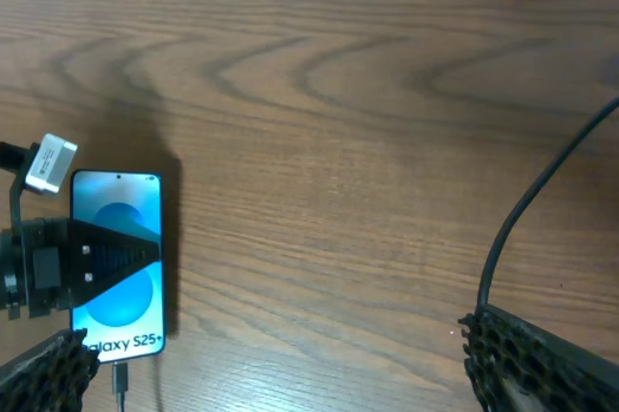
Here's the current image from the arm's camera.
Find: distance between gripper tips and the phone located at 117,202. (Unit: centimetres) 26.6 cm from the fingertips.
